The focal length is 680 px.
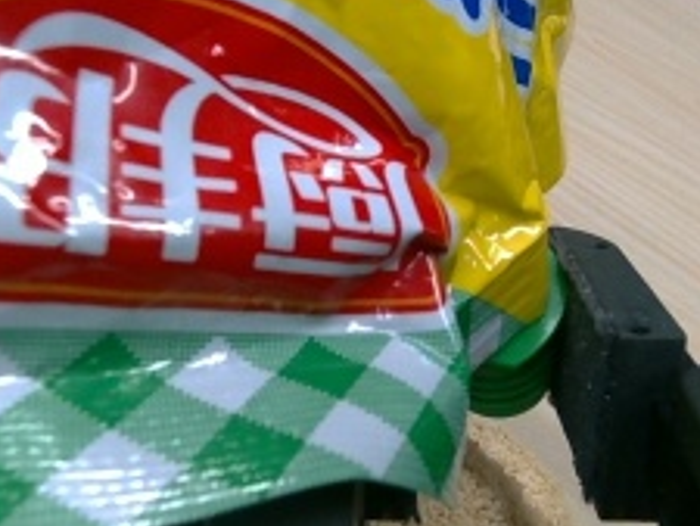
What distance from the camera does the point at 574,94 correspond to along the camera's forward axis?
0.35 meters

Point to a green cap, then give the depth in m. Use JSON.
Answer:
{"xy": [530, 347], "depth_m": 0.085}

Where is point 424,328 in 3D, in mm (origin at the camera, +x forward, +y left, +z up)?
(64, -7, -6)

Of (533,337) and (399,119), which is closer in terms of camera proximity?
(399,119)

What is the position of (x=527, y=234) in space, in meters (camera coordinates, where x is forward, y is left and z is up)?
(0.074, -0.020, 0.003)

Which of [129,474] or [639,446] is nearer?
[129,474]

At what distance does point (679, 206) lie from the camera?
0.30m

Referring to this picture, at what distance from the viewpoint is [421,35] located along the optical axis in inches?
2.43

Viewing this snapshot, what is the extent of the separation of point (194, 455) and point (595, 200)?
27.5 centimetres

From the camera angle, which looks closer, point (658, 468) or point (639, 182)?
point (658, 468)

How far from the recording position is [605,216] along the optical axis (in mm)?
287

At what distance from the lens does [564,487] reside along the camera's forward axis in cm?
20.1

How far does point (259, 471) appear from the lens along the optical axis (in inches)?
2.09

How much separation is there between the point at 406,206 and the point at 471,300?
0.052ft

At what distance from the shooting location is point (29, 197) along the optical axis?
1.84 inches

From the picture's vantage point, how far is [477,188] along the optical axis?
70mm

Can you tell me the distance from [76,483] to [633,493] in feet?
0.20

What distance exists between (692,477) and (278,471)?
0.04 metres
